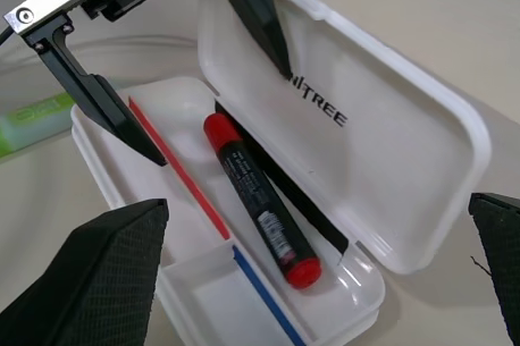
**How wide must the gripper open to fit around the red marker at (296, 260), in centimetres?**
1.6 cm.

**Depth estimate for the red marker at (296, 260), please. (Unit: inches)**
7.9 in.

